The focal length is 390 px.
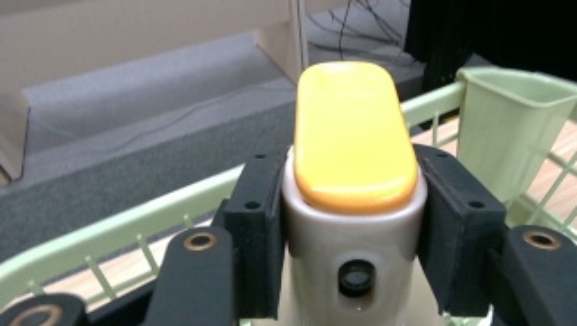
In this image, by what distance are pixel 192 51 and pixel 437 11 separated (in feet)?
4.510

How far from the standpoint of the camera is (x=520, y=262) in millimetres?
62

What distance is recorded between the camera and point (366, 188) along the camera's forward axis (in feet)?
0.251

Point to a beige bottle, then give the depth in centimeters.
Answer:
(350, 278), 8.6 centimeters

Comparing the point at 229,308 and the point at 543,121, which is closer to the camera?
the point at 229,308

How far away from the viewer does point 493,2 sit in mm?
1244

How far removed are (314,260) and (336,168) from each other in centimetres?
2.1

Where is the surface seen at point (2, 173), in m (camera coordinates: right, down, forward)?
(-1.030, 0.038, 1.488)

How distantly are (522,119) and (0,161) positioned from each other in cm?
168.5

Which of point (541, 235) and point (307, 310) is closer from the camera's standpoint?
point (541, 235)

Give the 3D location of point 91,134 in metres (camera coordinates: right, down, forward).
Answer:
(-0.828, -0.123, 1.705)

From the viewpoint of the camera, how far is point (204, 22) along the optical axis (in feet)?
4.910

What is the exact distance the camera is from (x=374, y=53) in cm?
197.5

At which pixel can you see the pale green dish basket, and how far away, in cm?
[116, 233], 24.3 cm

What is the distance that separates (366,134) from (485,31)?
1484 mm

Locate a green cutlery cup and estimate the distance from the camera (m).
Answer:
[507,135], 0.277 m

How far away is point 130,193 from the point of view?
4.652 feet

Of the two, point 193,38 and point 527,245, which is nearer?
point 527,245

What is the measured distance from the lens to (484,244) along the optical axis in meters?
0.073

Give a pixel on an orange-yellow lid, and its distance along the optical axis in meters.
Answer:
(352, 137), 0.087 meters

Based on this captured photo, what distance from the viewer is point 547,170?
439mm
